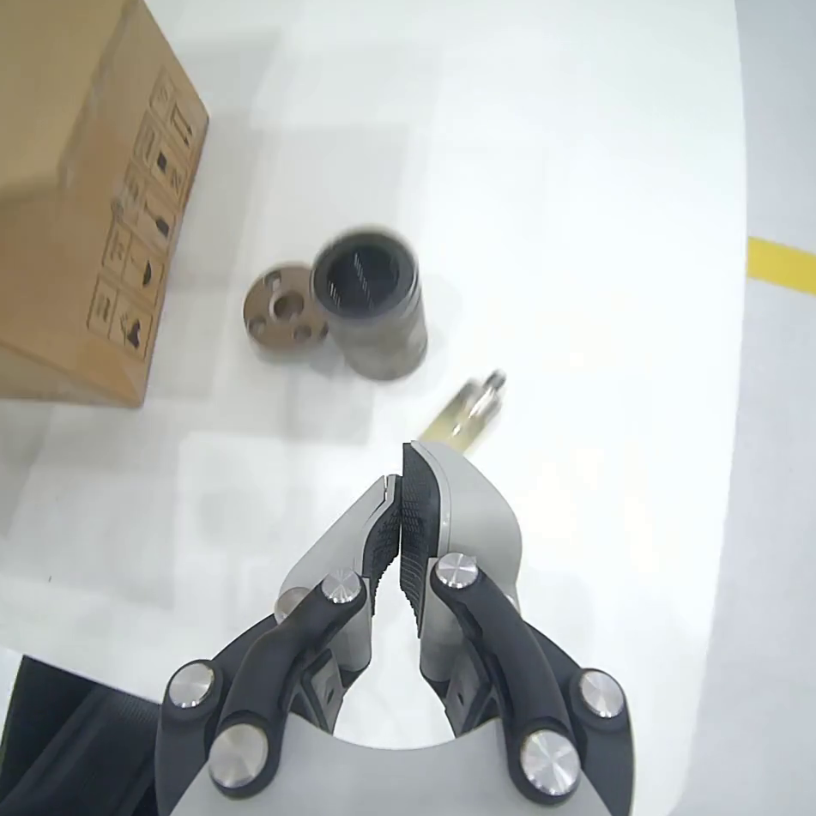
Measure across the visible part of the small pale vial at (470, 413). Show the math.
Actual size ≈ 2.6 cm
Edge pixels: (451, 398), (486, 427)
Apparent size = sqrt((486 - 451)^2 + (427 - 398)^2) = 45 px
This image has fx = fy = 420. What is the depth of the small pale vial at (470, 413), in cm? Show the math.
Depth = focal length * actual size / apparent size = 420 * 2.6 / 45 = 24.3 cm
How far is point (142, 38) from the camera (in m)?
0.232
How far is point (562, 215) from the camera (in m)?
0.262
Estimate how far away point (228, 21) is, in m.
0.338
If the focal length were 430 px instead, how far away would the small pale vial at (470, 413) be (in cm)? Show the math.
Depth = focal length * actual size / apparent size = 430 * 2.6 / 45 = 24.8 cm
